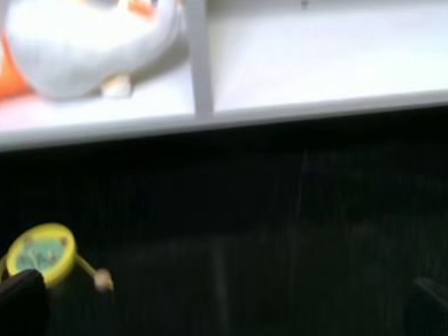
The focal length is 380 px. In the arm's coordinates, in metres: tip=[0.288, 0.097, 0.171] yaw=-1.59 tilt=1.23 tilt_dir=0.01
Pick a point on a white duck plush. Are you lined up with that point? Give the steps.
White duck plush: pixel (78, 42)
Spot straight below the gripper: below the picture
Gap right in the picture: about -0.098 m
Gap up in the picture: about 0.171 m
Picture right, in the arm's axes = (cos(yaw), sin(yaw)) = (cos(-1.59), sin(-1.59)) = (-0.019, -1.000)
Picture up, in the arm's axes = (-sin(yaw), cos(yaw)) = (1.000, -0.019)
Move = gap right * picture right + gap up * picture up = -0.098 * (-0.019, -1.000) + 0.171 * (1.000, -0.019) = (0.173, 0.095) m
Target = tip + move = (0.288, 0.097) + (0.173, 0.095) = (0.461, 0.192) m
Distance to move = sqrt(0.173^2 + 0.095^2) = 0.197 m
Lined up (within 0.02 m)? 0.197 >= 0.02, so no
